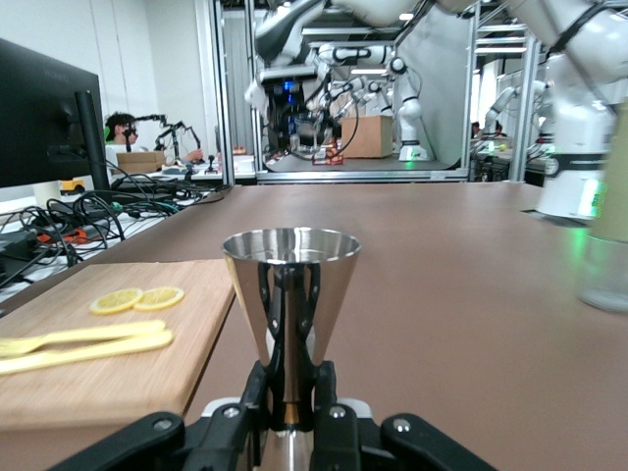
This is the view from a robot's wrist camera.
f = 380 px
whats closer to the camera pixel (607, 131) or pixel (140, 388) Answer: pixel (140, 388)
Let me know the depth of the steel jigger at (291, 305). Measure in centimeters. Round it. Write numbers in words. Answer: eleven centimetres
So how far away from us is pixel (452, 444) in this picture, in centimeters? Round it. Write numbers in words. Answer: ten centimetres
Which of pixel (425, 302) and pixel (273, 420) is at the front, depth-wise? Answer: pixel (273, 420)
